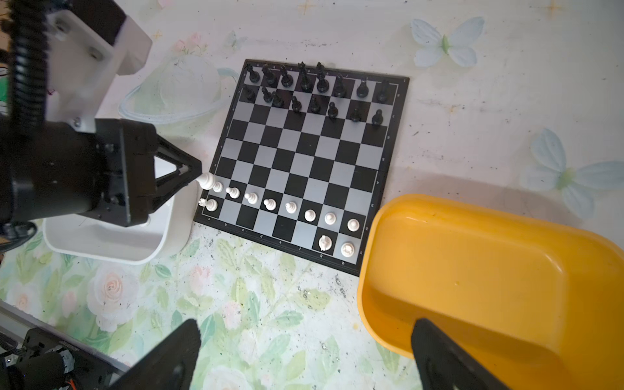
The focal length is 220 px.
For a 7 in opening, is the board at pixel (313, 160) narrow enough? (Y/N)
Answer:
N
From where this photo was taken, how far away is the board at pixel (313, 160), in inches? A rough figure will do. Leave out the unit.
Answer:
13
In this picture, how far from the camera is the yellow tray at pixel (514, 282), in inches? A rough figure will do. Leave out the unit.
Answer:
11
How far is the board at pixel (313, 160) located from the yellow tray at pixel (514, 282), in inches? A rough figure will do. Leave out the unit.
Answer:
12
